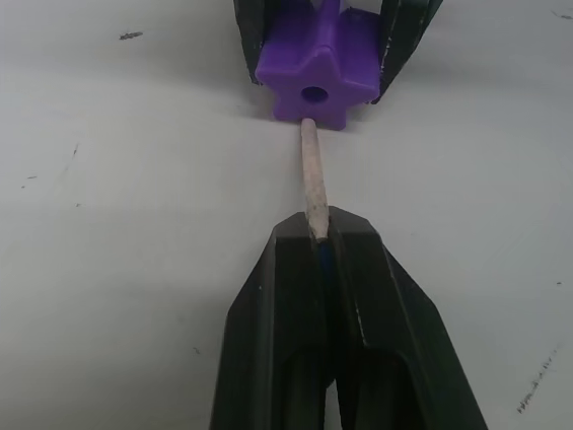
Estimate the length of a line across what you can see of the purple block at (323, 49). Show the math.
Actual size ≈ 3.1 cm
Edge pixels: (266, 40), (378, 59)
Size in the image = √((378 - 266)² + (59 - 40)²) = 114 px
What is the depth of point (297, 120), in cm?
12.2
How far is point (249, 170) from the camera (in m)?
0.115
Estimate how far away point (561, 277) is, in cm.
10.4
